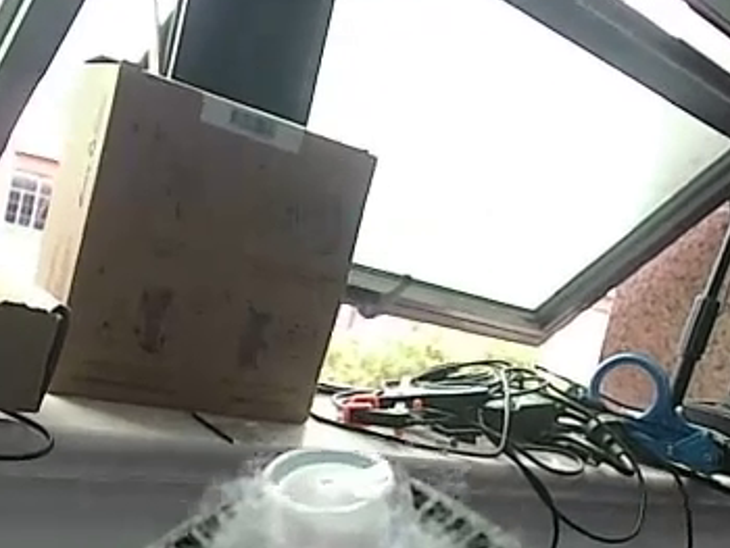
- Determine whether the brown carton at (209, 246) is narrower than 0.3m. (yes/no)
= yes
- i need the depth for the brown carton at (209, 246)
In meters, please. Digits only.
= 0.580
